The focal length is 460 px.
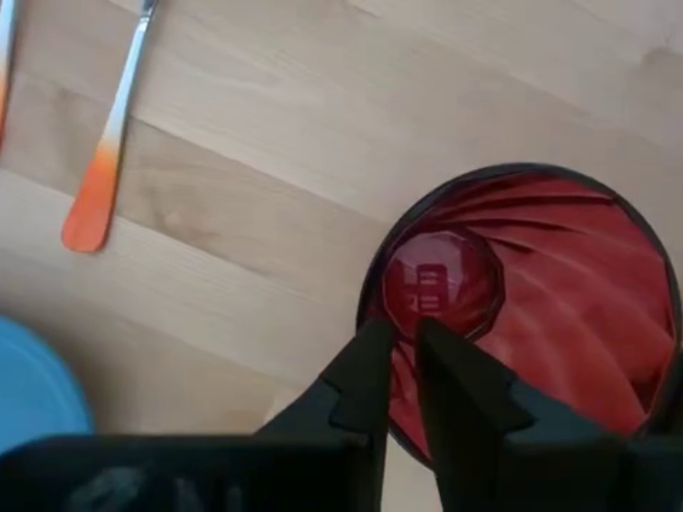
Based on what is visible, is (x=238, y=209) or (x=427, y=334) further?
(x=238, y=209)

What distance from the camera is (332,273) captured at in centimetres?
22.9

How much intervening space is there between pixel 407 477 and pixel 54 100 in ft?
0.839

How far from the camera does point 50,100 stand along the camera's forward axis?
0.229 m

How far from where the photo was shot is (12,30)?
8.83 inches

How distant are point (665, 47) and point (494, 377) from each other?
0.769ft

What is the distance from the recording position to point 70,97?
8.98 inches

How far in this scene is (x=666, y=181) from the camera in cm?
22.5

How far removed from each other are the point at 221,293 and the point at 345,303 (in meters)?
0.061

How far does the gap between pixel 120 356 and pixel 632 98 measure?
0.930ft

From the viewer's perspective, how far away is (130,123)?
225mm

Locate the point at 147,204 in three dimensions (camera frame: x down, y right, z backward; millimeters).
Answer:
(-25, -93, -228)

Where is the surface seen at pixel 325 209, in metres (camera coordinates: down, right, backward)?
(-0.022, -0.008, -0.227)

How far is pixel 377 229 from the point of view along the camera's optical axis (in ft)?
0.749

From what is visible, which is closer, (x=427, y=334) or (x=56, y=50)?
(x=427, y=334)

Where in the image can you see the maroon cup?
(537, 299)

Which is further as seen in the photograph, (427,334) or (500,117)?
(500,117)

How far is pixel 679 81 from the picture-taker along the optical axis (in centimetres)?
22.1
